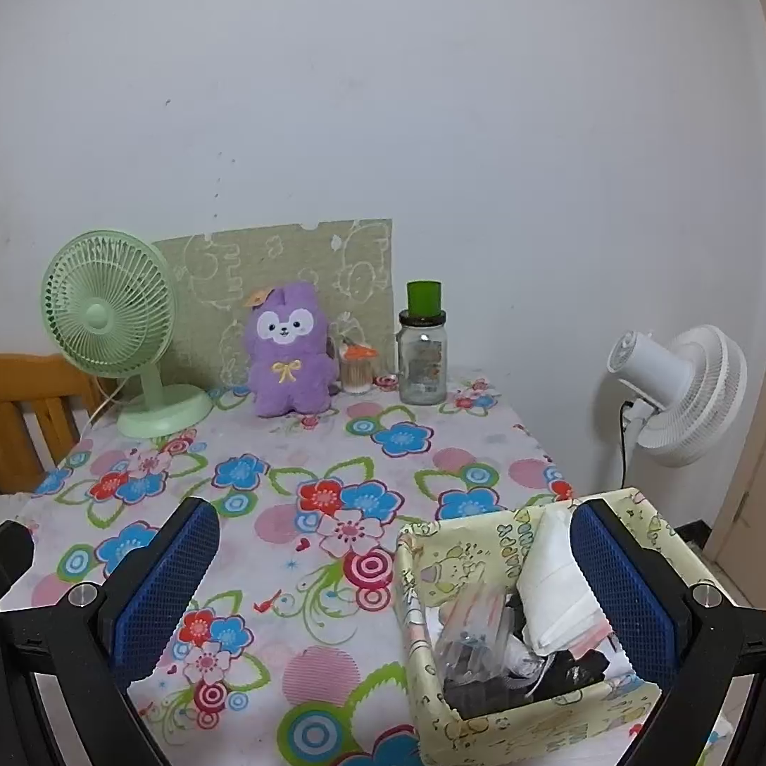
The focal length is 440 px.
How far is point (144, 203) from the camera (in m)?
0.629
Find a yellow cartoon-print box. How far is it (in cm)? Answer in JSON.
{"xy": [456, 745], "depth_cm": 14.1}
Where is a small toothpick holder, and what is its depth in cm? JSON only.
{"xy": [359, 369], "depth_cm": 70.8}
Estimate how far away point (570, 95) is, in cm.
63.8
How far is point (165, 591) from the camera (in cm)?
7.6
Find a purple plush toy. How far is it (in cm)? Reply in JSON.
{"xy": [290, 348], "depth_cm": 64.5}
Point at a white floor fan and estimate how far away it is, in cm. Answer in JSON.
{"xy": [679, 391], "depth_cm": 67.0}
